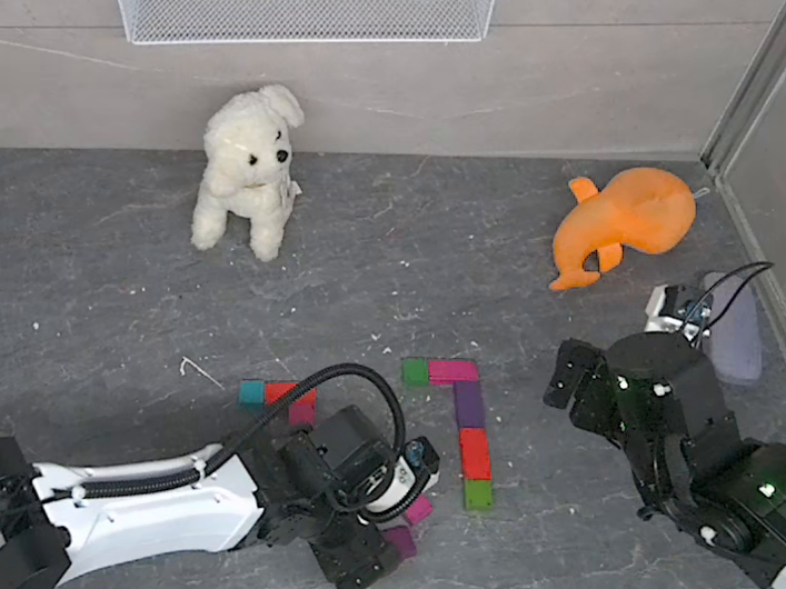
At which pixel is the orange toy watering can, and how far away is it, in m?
(644, 210), 1.082 m
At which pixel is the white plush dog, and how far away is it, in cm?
(248, 157), 98.7 cm
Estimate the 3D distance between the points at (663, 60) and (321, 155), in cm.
50.2
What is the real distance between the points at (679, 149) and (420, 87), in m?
0.446
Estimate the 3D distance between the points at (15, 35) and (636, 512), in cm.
97.2
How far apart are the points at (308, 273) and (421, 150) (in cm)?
30.1
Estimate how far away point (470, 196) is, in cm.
119.2
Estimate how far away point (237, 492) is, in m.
0.585
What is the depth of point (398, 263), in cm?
111.4
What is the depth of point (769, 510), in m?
0.516
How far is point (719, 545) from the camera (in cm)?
53.1
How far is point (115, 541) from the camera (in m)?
0.498
